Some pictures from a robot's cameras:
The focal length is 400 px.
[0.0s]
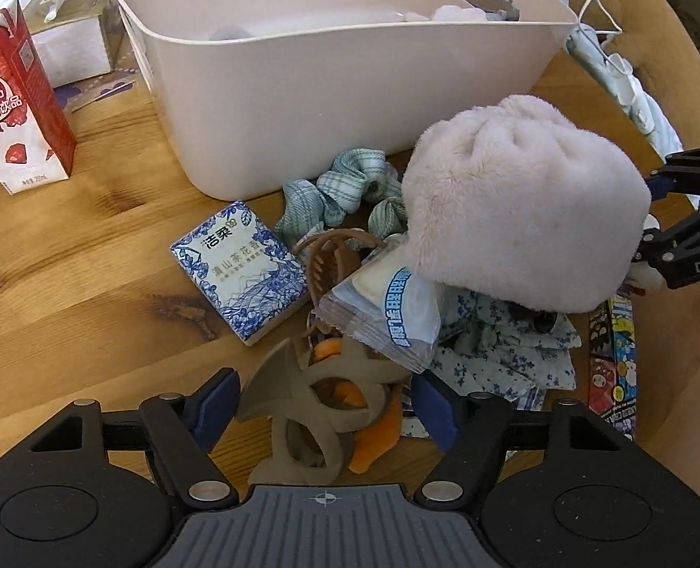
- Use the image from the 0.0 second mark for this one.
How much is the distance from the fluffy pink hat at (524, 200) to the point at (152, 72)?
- Looks like 16.2cm.
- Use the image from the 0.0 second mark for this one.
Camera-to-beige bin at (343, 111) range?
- About 18.2cm from the camera.
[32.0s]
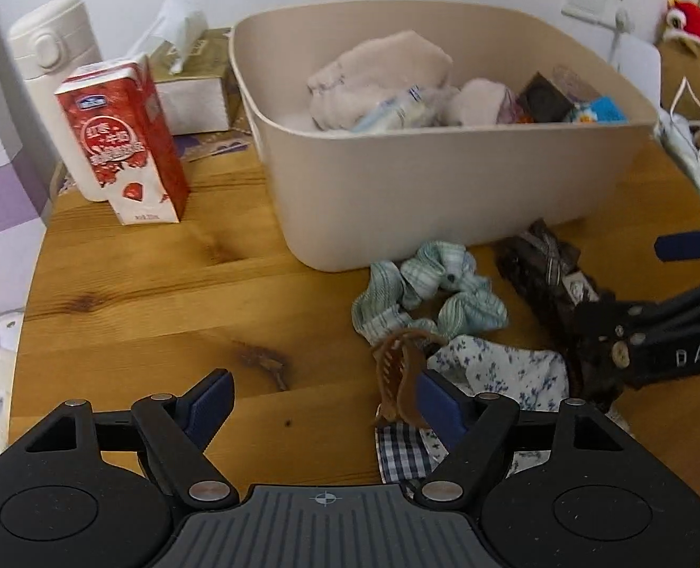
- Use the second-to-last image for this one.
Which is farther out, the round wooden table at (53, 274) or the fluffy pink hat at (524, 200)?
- the round wooden table
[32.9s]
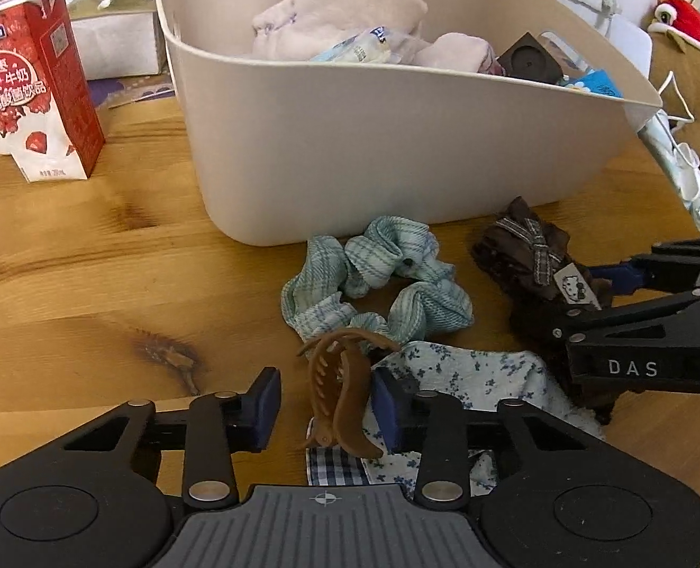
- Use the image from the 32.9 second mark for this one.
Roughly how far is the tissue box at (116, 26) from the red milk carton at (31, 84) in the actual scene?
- They're about 12.3cm apart.
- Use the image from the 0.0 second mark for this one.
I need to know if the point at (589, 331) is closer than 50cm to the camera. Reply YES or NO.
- YES.
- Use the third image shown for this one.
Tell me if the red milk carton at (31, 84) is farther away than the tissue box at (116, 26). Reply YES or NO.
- NO.
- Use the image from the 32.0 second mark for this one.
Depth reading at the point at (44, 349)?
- Somewhere near 22.4cm.
